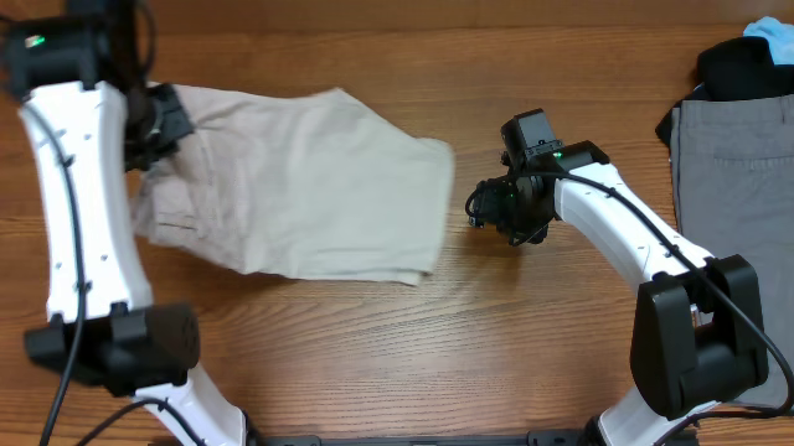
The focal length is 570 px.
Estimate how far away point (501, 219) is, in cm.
79.0
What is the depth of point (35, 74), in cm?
43.0
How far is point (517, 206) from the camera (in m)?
0.745
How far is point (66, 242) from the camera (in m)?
0.426
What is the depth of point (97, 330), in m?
0.486
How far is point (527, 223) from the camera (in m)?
0.772
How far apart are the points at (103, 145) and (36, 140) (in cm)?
4.6
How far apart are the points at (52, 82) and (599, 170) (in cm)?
50.7
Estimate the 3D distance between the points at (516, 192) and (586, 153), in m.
0.134
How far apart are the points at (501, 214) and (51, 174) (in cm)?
54.5
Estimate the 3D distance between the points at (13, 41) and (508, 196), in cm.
56.8
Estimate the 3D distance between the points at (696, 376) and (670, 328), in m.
0.051
